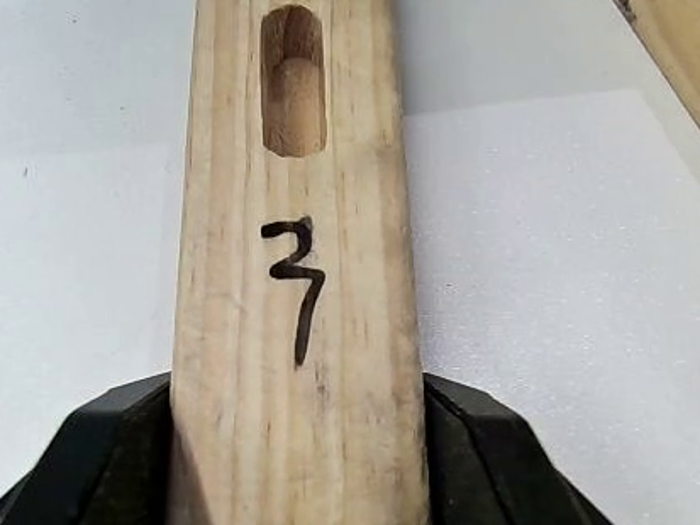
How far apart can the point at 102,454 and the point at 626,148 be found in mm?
140

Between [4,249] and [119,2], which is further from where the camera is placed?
[119,2]

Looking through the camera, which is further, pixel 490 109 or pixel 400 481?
pixel 490 109

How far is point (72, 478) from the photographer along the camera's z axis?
57 millimetres

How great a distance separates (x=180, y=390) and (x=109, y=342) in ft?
0.13

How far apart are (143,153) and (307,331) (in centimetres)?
7.6

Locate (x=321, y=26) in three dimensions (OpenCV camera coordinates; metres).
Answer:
(-0.007, -0.049, 0.118)

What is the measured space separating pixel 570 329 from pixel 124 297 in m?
0.10

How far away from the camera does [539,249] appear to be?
4.91 inches

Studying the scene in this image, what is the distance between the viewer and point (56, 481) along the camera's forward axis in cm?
5.7

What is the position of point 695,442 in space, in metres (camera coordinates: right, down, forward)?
(0.071, 0.037, 0.107)

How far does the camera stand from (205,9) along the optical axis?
0.394 ft

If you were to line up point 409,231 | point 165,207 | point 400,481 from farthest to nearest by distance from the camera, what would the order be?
point 165,207
point 409,231
point 400,481

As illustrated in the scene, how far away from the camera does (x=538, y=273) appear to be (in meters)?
0.12

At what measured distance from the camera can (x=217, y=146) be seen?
0.337ft

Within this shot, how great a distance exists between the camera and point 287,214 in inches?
3.77

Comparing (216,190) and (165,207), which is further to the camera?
(165,207)

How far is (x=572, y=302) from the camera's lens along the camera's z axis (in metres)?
0.12

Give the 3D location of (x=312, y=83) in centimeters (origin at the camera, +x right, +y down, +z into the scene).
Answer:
(-0.8, -3.8, 11.9)

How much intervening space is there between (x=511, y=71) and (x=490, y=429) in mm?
110

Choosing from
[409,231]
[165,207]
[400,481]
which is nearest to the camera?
[400,481]

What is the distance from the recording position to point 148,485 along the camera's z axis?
2.72 inches
